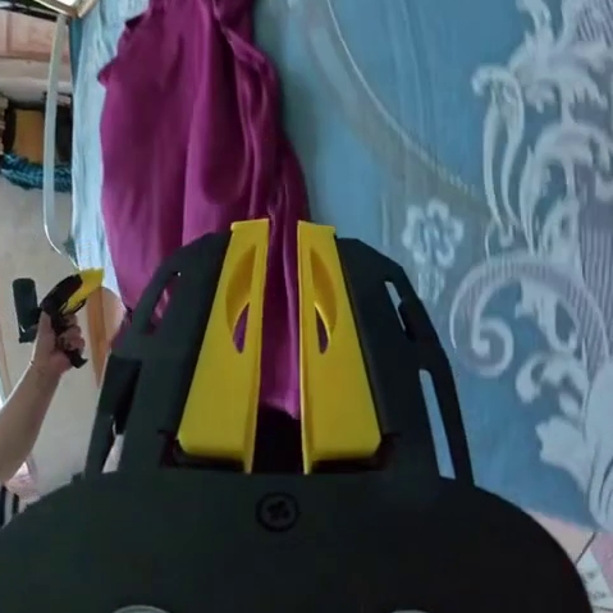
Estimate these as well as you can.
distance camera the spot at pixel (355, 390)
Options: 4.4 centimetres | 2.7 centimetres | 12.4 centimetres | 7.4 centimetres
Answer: 7.4 centimetres
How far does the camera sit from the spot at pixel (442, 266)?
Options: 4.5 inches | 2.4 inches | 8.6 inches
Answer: 8.6 inches
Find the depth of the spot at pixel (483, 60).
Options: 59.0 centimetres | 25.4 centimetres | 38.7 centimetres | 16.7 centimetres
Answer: 16.7 centimetres
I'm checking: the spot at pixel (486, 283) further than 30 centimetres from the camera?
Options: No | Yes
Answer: No
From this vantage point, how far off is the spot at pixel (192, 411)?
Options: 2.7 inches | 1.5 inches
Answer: 2.7 inches
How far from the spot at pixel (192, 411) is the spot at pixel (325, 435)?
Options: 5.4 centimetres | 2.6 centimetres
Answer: 2.6 centimetres
